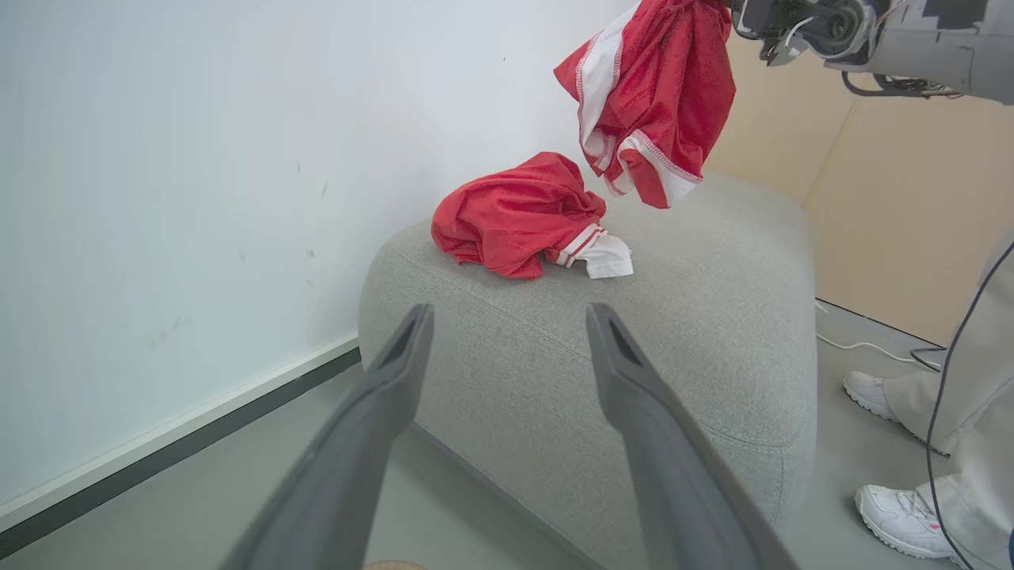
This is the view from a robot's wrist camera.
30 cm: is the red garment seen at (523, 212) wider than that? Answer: no
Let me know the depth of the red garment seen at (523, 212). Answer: approx. 411 mm
